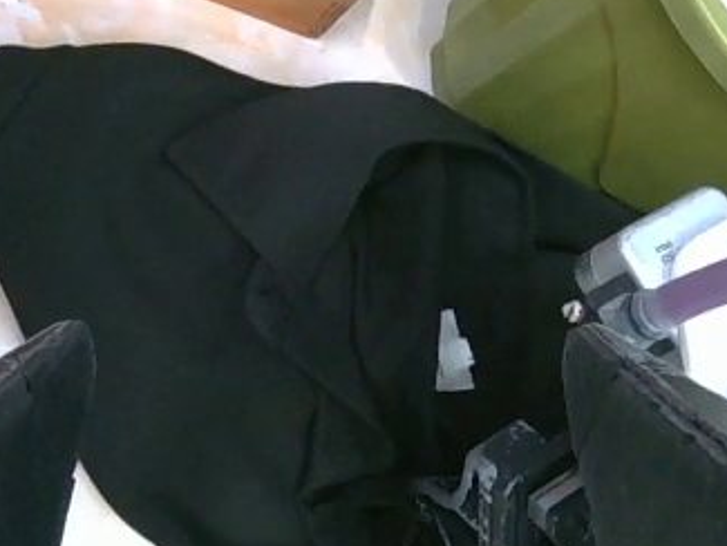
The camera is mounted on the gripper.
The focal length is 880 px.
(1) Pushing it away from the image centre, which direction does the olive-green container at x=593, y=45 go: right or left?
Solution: right
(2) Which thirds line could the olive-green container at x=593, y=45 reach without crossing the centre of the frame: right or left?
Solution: right
